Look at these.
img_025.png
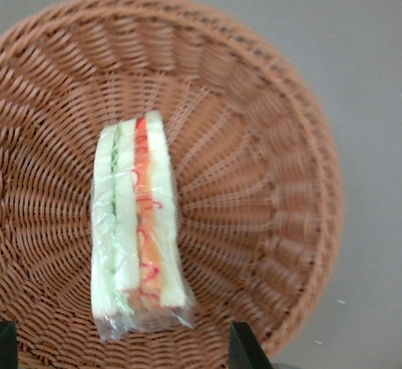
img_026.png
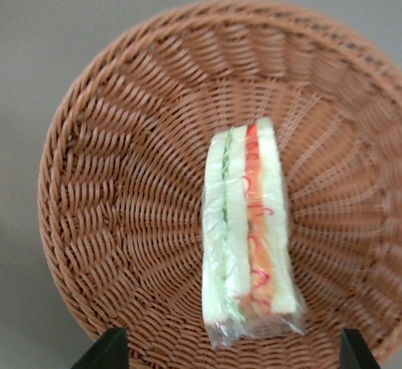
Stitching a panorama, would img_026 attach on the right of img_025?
No
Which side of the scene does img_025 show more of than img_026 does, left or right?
Right
